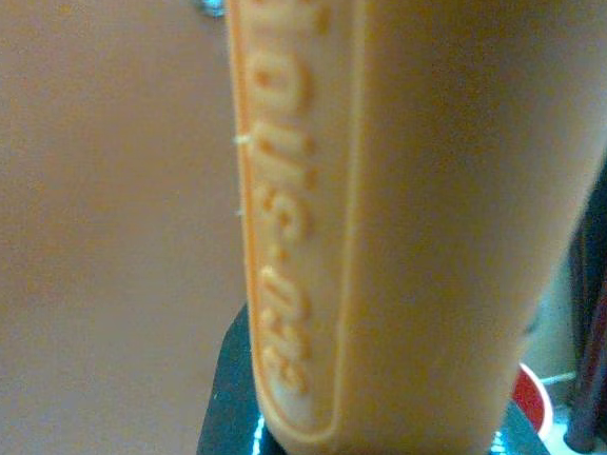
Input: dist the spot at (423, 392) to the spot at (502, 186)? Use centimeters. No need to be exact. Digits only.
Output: 3
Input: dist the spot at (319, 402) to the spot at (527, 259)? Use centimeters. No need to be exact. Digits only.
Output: 3
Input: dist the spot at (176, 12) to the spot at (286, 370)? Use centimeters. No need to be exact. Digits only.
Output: 52
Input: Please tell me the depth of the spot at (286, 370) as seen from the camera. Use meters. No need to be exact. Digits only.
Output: 0.06
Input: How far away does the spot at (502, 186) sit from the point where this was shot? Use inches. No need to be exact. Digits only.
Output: 2
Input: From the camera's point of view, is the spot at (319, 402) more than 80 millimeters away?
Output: no
